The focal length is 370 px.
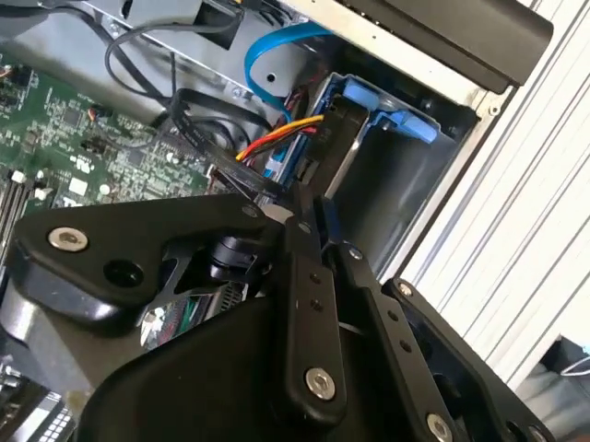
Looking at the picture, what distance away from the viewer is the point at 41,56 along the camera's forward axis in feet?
0.965

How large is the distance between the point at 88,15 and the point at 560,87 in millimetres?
396

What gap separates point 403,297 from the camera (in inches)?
4.31

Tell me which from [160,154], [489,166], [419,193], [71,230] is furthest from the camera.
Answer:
[489,166]

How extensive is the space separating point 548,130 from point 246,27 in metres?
0.299

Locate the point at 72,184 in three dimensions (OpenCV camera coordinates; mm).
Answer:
(-191, -31, 311)

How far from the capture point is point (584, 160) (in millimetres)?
350

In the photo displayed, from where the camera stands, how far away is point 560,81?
1.076 ft

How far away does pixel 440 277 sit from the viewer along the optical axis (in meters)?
0.379

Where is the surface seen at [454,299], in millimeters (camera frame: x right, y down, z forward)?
(171, 85, 386)

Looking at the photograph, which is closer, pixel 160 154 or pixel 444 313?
pixel 160 154

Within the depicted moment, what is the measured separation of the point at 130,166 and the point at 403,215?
230 millimetres

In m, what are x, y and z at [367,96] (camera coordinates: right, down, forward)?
(0.033, -0.056, 0.164)

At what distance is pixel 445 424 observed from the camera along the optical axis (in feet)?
0.212

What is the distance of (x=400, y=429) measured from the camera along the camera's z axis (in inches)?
2.50

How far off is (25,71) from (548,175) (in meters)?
0.471

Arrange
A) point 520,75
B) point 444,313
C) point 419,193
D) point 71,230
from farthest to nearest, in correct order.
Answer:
1. point 444,313
2. point 419,193
3. point 520,75
4. point 71,230

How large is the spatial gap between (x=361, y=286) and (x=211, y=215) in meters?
0.046

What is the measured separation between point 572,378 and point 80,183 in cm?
79.5

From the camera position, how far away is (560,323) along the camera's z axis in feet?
1.309

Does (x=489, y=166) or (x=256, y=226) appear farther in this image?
(x=489, y=166)

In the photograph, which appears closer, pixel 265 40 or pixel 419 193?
pixel 265 40

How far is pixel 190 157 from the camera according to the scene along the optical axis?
30.5 centimetres
